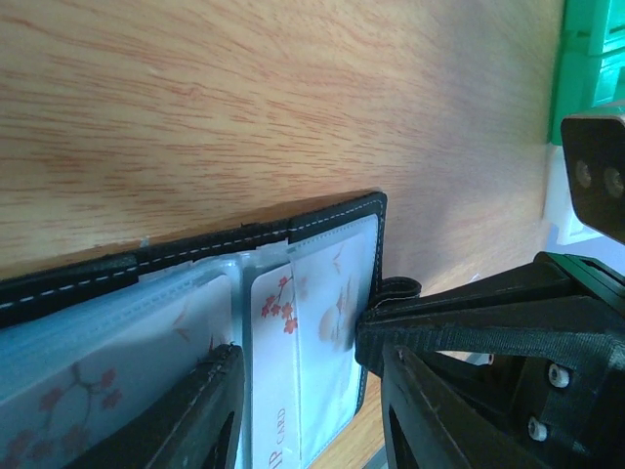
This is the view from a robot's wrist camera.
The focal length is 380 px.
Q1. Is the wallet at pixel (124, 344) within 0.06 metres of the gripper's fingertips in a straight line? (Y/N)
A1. Y

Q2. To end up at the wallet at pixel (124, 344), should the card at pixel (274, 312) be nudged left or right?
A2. left

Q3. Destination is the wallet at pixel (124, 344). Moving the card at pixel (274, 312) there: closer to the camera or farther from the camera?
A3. closer

